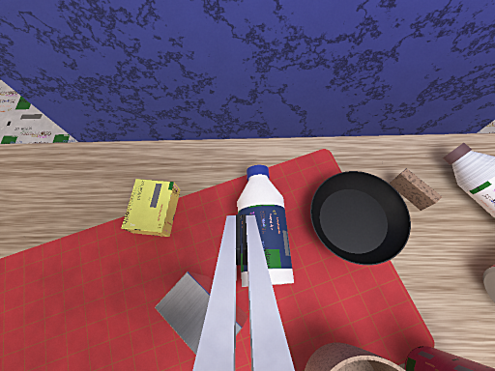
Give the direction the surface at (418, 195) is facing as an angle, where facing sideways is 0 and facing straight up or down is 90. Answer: 1 deg.
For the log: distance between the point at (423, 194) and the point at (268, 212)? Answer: 20.0 cm.
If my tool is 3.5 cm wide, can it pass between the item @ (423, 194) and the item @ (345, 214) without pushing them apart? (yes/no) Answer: No.
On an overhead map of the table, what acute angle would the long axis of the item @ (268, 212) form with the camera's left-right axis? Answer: 86 deg.
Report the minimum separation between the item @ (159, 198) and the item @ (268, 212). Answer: 9.0 cm.
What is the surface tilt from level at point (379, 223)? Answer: 0 deg.
